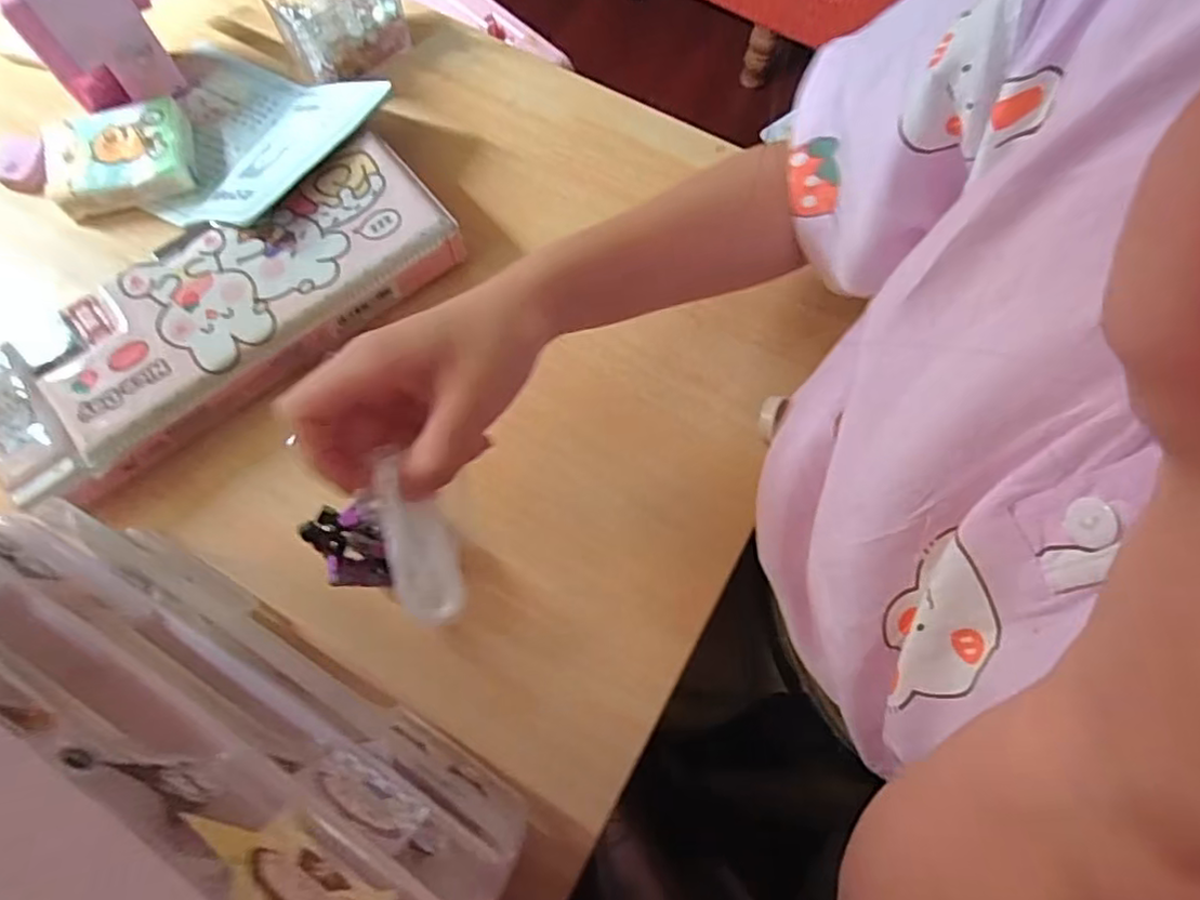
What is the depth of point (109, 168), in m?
0.368
